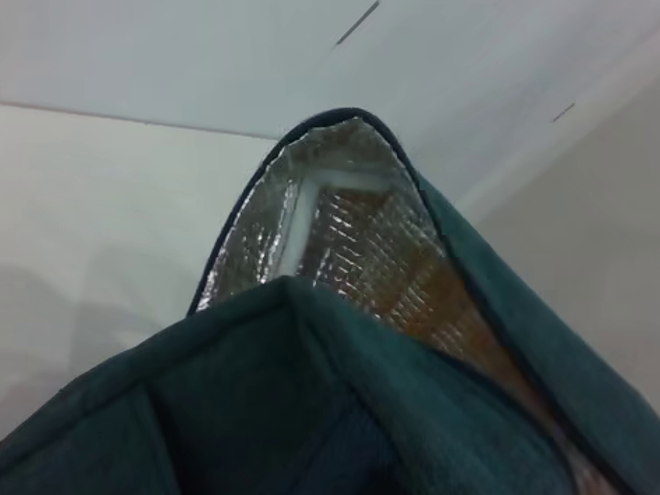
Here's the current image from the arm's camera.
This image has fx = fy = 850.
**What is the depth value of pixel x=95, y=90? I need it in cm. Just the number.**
50.2

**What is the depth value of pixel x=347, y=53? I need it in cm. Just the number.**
65.6

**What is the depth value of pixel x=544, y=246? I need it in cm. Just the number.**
149.3

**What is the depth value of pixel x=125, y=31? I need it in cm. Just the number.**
46.7

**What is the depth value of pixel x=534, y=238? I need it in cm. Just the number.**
149.6

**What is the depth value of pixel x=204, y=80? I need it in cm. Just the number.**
56.6

